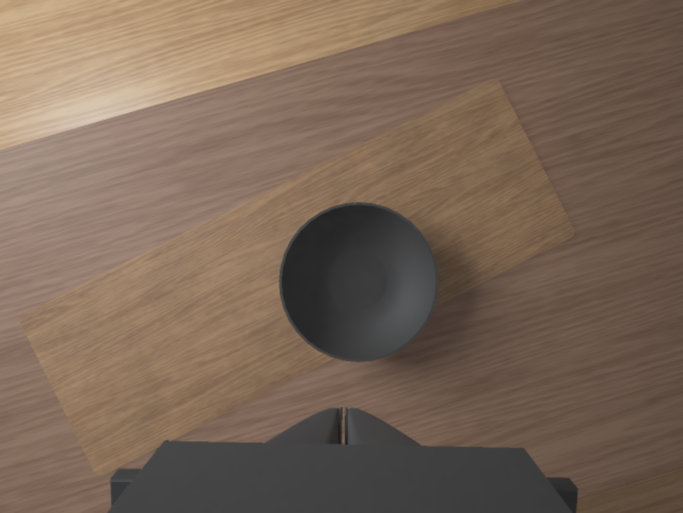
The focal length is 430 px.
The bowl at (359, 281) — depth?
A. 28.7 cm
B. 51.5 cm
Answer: B
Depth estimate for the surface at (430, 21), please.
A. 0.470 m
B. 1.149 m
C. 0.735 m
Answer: B
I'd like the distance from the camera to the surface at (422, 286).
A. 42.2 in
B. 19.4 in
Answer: B
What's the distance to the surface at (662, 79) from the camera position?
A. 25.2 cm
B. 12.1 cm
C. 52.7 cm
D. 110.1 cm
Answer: C
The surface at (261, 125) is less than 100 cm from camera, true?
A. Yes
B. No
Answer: A
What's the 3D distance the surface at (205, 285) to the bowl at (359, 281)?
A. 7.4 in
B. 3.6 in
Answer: A
